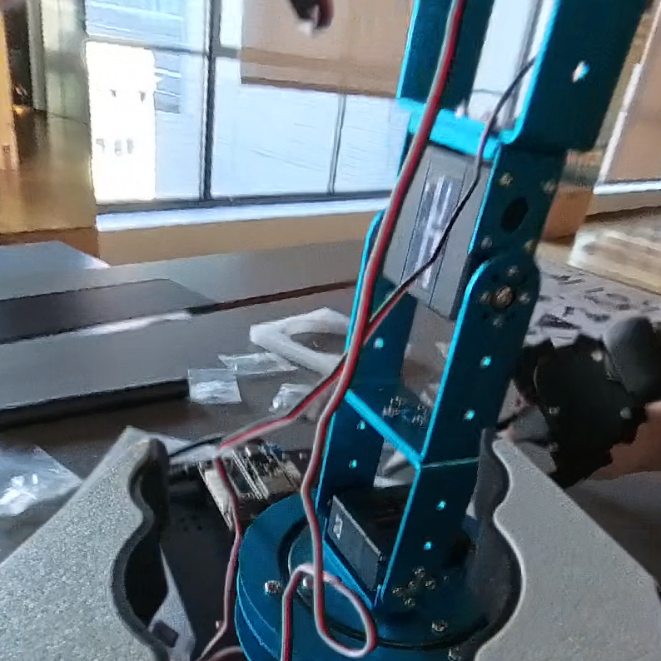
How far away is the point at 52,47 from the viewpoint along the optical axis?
10.384ft

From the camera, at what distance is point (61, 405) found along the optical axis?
0.486 meters

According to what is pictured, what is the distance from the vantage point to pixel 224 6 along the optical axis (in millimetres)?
4464

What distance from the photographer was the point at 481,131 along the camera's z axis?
0.183 metres

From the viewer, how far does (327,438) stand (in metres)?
0.254

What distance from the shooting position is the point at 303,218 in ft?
16.463

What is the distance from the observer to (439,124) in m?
0.199
